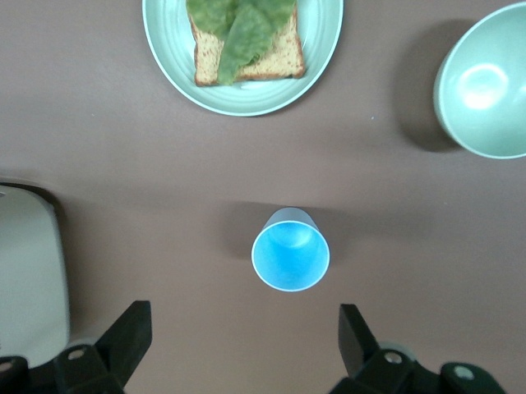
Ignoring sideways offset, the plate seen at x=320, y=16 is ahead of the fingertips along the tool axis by 17.9 centimeters.
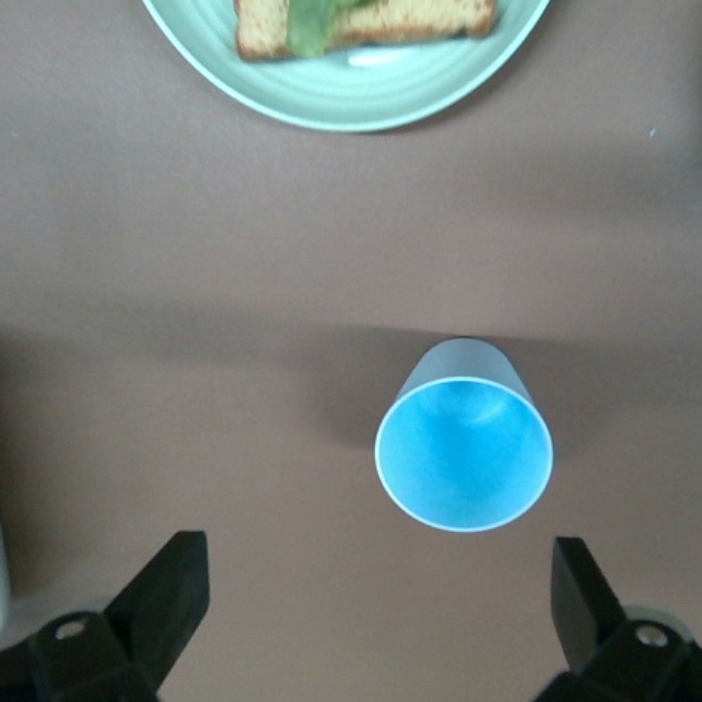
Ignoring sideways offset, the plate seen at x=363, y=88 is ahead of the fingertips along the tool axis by 12.7 centimeters.
